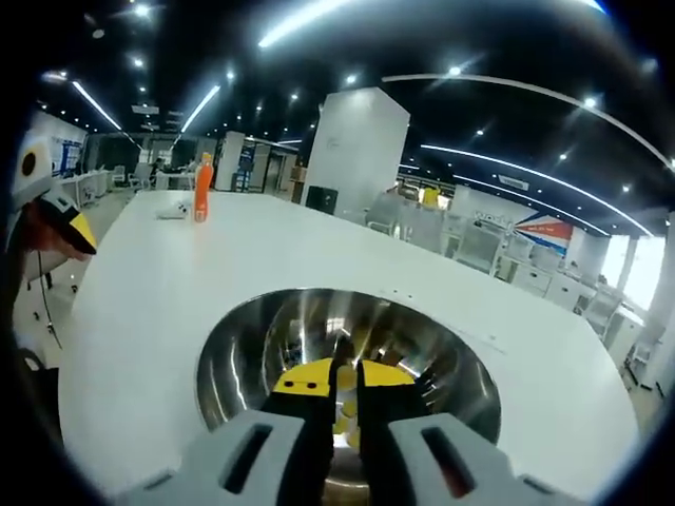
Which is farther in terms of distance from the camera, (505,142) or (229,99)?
(229,99)

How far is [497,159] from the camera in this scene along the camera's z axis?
3.755m

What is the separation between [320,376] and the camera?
88 mm

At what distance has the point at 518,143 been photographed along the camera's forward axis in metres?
2.820

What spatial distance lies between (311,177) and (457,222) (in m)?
2.331

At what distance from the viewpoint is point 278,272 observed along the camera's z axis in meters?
0.440

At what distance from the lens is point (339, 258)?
0.608m

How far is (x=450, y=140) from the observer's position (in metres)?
3.931

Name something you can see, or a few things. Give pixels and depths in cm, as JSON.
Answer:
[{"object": "orange bottle", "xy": [201, 188], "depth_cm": 61.1}, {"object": "white counter", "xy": [158, 284], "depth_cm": 26.8}, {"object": "small yellow QQ candy", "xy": [346, 376], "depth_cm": 10.5}]

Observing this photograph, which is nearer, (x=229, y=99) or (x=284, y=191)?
(x=229, y=99)

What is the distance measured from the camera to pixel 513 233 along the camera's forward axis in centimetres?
172.0

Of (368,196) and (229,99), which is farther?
(229,99)

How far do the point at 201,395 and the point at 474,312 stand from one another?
51.7 cm

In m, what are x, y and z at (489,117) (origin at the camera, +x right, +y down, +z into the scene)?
(2.290, -2.206, 2.520)

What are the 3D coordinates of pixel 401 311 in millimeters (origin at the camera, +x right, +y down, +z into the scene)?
(53, 56, 210)

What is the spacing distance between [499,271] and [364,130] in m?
2.448

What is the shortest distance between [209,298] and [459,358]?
1.082 ft

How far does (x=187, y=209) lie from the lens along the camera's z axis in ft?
2.138
